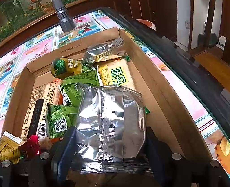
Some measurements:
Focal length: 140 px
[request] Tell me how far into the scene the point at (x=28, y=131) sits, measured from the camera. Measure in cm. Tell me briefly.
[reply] Close to 14.3 cm.
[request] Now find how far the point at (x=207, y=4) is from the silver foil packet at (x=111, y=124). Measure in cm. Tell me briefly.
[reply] About 129.8 cm.
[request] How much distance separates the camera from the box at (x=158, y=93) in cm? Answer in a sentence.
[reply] The box at (x=158, y=93) sits about 15.6 cm away.
